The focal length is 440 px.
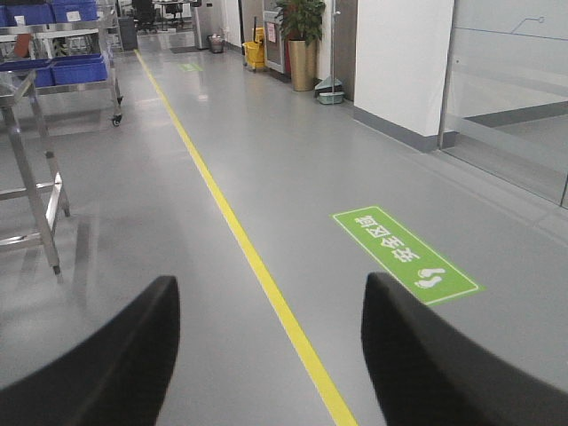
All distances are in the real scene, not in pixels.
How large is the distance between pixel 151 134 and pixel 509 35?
261.7cm

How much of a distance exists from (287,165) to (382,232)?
979mm

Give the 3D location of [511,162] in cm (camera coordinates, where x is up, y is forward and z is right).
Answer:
(17.6, 249.9, 132.2)

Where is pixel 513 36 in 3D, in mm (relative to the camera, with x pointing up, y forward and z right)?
(829, 2336, 1244)

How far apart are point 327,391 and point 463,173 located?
182.6cm

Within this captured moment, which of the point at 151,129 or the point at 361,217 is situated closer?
the point at 361,217

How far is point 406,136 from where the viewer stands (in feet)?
10.28

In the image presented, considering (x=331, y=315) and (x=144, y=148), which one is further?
(x=144, y=148)

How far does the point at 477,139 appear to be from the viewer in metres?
2.69

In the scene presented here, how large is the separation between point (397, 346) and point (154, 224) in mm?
2223

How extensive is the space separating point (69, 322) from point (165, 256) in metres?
0.48

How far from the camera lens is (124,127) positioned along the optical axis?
380.4 cm

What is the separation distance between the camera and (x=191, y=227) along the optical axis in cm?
217.5

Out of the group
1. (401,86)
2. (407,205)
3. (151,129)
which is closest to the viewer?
(407,205)

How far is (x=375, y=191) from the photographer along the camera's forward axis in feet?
8.10

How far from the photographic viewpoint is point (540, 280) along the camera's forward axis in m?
1.70

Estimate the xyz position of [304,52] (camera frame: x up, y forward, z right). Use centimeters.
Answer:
(148.3, 461.5, 29.3)

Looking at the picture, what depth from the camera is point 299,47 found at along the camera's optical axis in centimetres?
459.1

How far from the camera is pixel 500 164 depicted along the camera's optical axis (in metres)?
2.58

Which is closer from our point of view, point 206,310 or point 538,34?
point 206,310

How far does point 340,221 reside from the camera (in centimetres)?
217.0

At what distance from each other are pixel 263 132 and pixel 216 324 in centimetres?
218.7

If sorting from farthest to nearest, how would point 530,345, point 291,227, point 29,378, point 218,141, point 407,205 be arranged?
1. point 218,141
2. point 407,205
3. point 291,227
4. point 530,345
5. point 29,378
